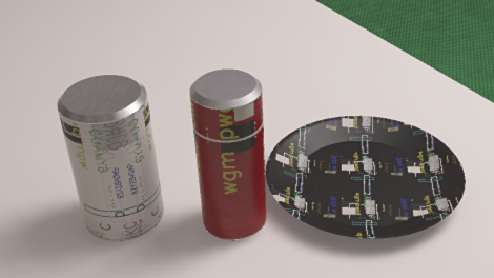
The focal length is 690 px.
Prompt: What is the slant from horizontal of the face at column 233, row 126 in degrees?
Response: 90 deg.

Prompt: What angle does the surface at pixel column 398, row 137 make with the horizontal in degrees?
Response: 26 deg.

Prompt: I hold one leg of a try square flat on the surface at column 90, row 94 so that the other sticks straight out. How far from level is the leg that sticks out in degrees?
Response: 90 deg.

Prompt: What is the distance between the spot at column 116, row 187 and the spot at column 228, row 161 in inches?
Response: 4 inches.

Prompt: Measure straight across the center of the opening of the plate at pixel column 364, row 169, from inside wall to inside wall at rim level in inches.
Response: 7 inches.

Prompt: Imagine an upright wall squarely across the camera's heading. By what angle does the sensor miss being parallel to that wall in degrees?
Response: 35 deg.

